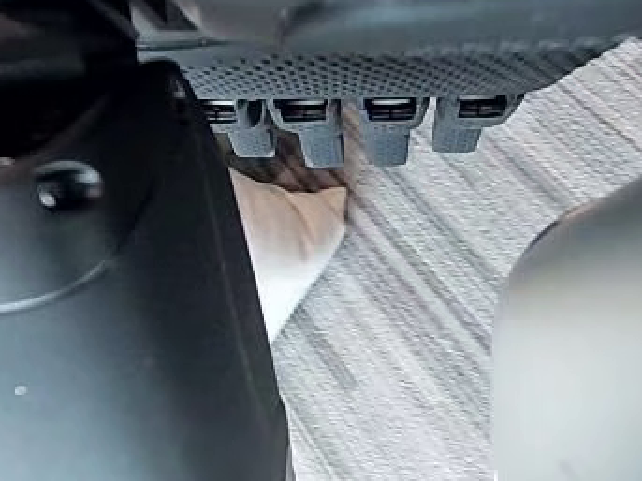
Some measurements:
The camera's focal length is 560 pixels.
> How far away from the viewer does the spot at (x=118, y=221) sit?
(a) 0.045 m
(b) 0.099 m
(a) 0.045 m
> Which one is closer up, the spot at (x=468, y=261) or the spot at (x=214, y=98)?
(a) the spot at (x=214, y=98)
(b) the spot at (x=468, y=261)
(a) the spot at (x=214, y=98)
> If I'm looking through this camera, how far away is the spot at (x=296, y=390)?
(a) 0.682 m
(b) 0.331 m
(a) 0.682 m
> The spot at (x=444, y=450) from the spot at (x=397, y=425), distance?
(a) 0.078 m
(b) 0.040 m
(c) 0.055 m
(c) 0.055 m
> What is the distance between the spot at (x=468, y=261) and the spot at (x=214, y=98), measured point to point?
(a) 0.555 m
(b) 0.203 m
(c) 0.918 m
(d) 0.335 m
(a) 0.555 m
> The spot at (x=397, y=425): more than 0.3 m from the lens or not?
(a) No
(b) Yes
(b) Yes
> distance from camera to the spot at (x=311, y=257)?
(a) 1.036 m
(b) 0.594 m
(b) 0.594 m
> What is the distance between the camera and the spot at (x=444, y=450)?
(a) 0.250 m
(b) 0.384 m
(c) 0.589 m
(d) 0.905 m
(c) 0.589 m
